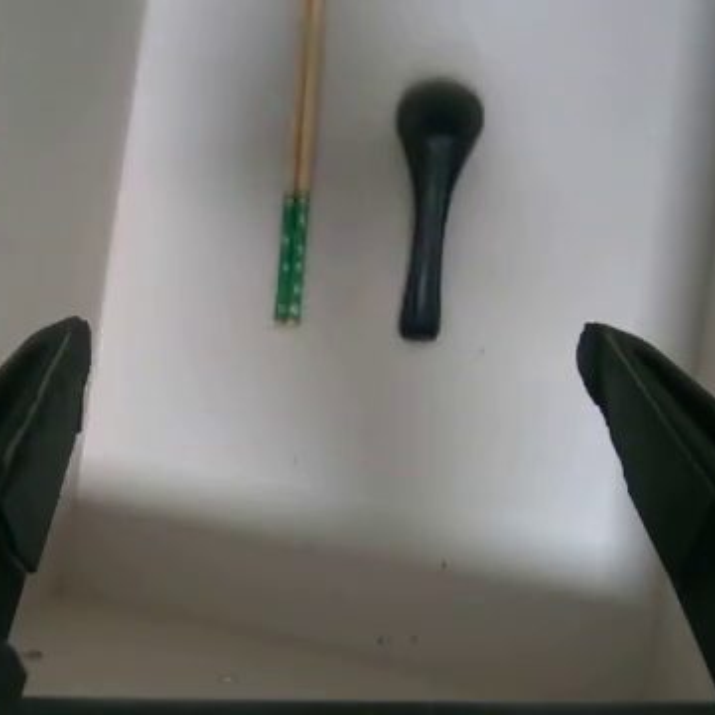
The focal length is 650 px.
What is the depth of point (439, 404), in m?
0.365
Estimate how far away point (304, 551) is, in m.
0.371
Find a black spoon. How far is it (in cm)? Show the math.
Location: (441, 110)
Endpoints: (439, 80), (439, 326)
Apparent size = 326 - 80 = 246 px
Physical size ≈ 13.9 cm
Depth = focal length · physical size / apparent size = 650 · 13.9 / 246 = 36.7 cm
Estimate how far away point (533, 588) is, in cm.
35.3
